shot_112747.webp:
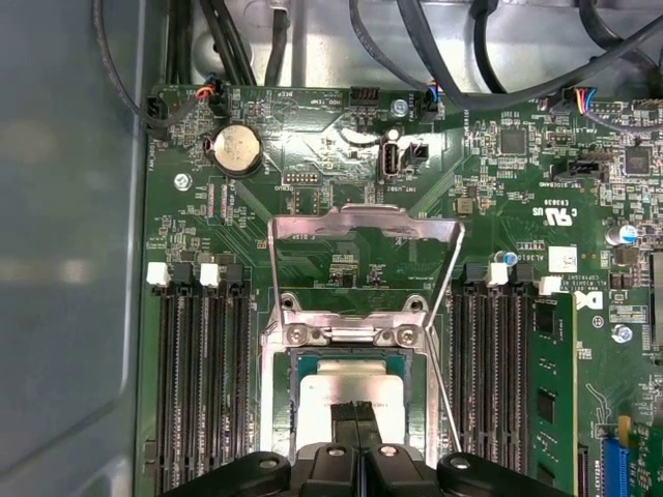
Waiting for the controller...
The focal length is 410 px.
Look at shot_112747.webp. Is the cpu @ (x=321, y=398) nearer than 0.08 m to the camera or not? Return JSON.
{"value": false}
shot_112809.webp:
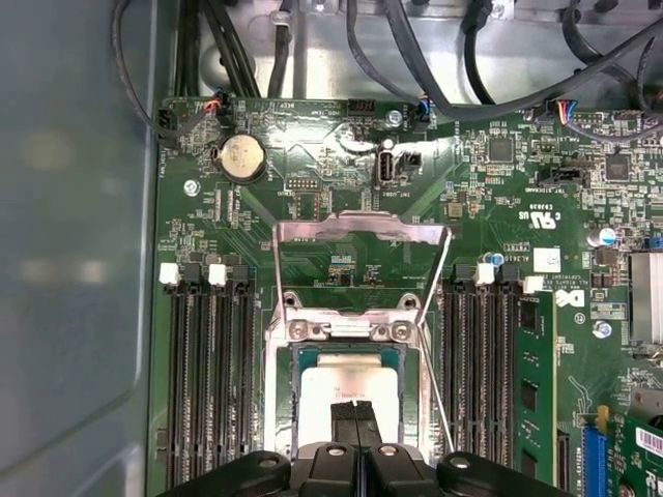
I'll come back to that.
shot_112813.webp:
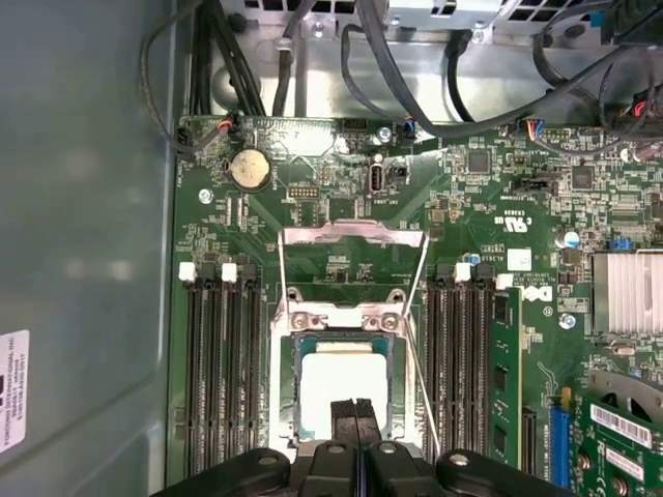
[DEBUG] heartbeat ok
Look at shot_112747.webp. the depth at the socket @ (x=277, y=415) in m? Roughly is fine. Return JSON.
{"value_m": 0.17}
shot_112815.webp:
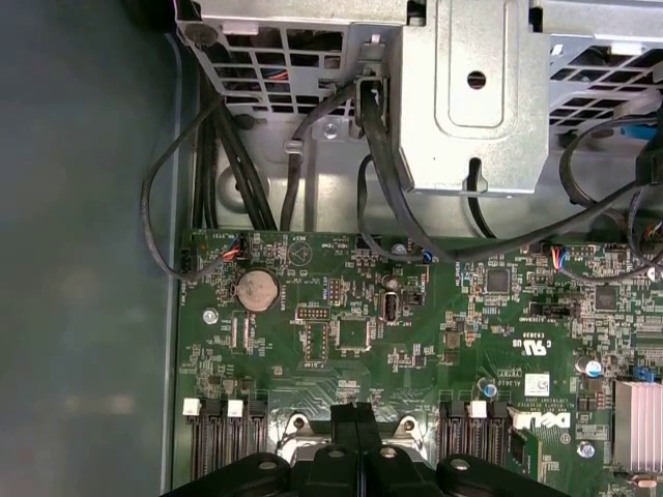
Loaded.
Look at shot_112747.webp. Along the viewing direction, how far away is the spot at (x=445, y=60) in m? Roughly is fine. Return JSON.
{"value_m": 0.20}
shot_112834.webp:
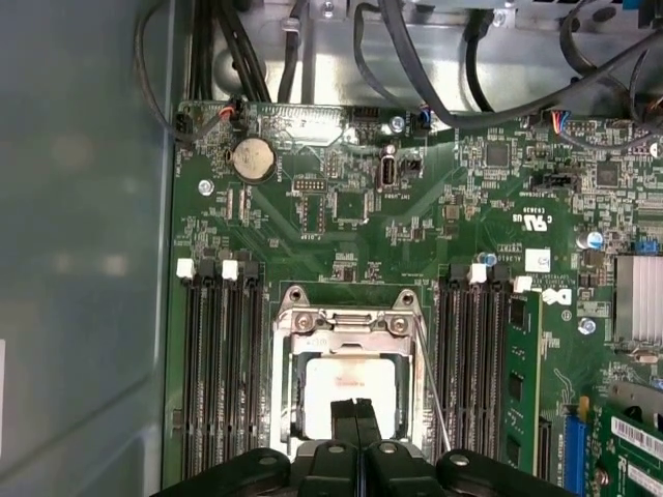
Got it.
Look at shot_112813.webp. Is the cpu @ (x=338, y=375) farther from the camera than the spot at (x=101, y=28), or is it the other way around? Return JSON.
{"value": "cpu @ (x=338, y=375)"}
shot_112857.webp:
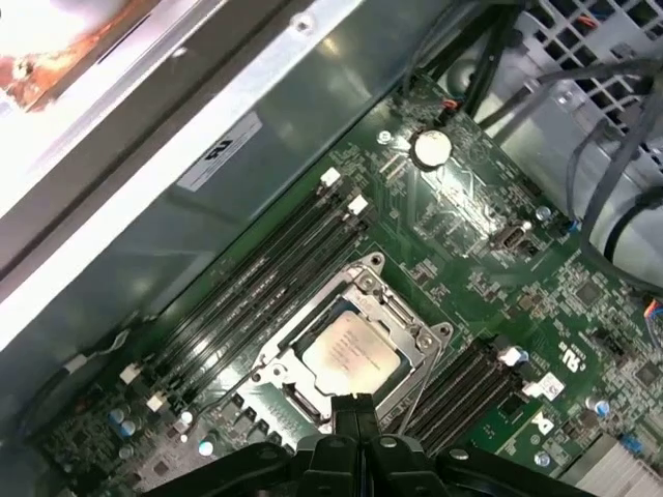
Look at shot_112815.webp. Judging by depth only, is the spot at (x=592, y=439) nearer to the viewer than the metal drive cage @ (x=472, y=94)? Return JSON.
{"value": false}
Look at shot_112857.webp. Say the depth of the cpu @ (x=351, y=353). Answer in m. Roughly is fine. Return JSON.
{"value_m": 0.22}
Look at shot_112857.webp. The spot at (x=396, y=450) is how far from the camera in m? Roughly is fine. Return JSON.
{"value_m": 0.10}
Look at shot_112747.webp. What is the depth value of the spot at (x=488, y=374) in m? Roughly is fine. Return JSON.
{"value_m": 0.17}
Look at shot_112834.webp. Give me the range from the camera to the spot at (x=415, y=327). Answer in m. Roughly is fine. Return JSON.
{"value_m": 0.20}
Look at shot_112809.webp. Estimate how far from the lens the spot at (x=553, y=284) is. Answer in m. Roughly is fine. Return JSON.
{"value_m": 0.19}
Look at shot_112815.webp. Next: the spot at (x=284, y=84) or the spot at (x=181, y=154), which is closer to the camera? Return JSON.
{"value": "spot at (x=284, y=84)"}
